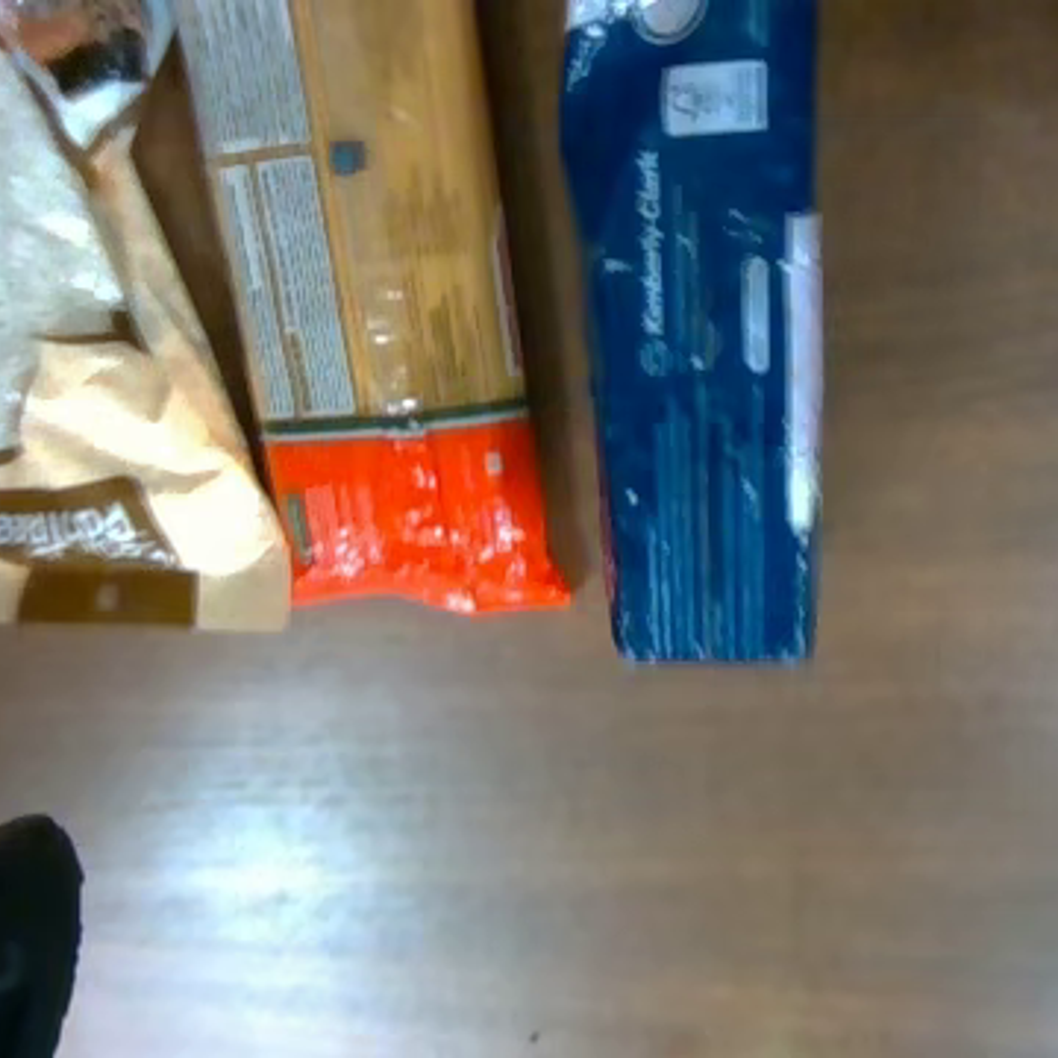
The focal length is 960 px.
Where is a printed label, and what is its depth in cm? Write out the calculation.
Position in the image: (712, 89)
Opposite edges: (661, 102), (766, 95)
Size in pixels = sqrt((766 - 661)^2 + (102 - 95)^2) = 105 px
Real size: about 2.3 cm
Depth = focal length * real size / size in pixels = 960 * 2.3 / 105 = 21.0 cm
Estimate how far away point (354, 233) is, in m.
0.273
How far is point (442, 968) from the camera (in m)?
0.382
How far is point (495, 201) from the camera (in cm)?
27.6
